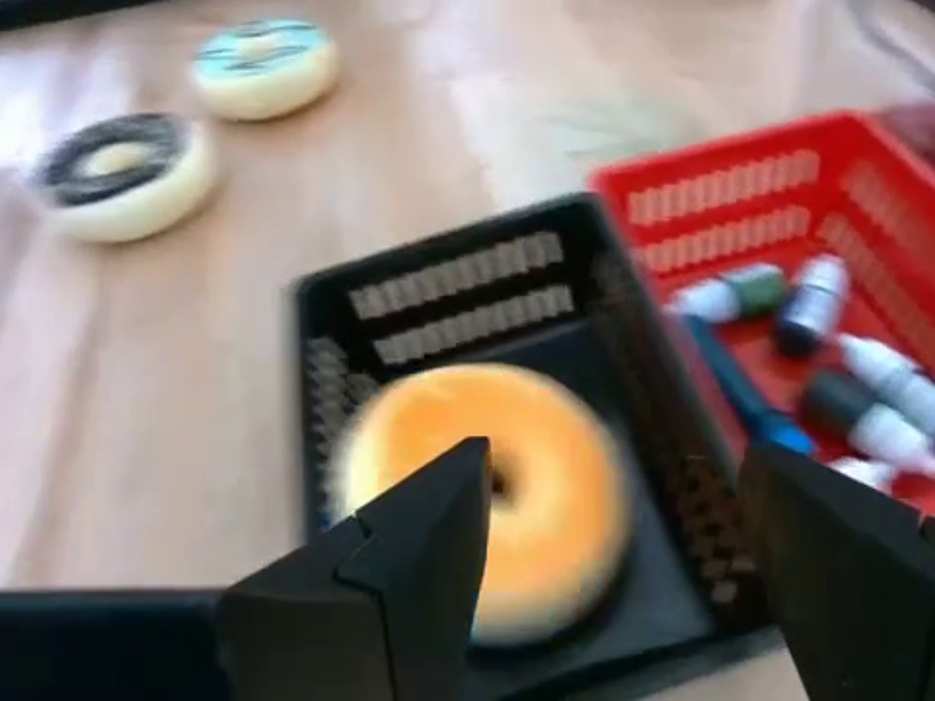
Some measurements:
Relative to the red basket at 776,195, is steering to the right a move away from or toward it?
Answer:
toward
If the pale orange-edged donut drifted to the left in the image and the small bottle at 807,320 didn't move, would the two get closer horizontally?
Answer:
no
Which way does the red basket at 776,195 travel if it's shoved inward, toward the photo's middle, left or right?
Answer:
left
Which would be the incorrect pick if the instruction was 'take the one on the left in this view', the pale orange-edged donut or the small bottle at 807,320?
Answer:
the small bottle
